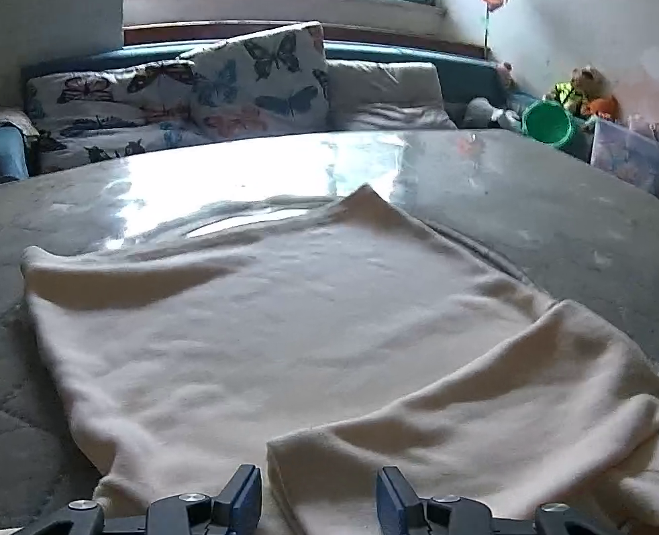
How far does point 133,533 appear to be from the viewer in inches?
3.08

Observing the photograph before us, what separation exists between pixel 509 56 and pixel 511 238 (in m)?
2.564

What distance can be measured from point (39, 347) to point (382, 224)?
258mm

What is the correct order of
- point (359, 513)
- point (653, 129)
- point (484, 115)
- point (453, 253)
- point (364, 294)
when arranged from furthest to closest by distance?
1. point (484, 115)
2. point (653, 129)
3. point (453, 253)
4. point (364, 294)
5. point (359, 513)

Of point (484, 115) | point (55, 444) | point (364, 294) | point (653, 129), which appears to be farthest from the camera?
point (484, 115)

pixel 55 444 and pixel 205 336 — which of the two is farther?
pixel 205 336

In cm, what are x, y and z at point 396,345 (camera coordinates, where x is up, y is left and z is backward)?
(-4.0, -3.5, -25.4)

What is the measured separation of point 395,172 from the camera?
1.712 ft

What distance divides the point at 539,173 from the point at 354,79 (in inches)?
59.27

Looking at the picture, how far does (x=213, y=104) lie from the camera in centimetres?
168.4

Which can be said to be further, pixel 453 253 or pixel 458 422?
pixel 453 253

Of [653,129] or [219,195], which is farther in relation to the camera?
[653,129]

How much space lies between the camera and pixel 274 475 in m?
0.154

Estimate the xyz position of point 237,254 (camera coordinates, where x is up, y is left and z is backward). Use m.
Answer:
(0.009, 0.060, -0.325)

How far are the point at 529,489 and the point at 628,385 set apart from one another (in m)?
0.102

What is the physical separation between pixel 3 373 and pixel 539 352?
0.910 feet

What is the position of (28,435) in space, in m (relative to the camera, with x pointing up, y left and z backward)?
(-0.068, 0.132, -0.179)

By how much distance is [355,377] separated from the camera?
0.754 ft

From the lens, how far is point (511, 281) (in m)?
0.317

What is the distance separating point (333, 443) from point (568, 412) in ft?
0.375

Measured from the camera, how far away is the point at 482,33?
8.625 ft

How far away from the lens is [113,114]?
59.82 inches

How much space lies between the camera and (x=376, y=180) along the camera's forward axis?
1.624ft
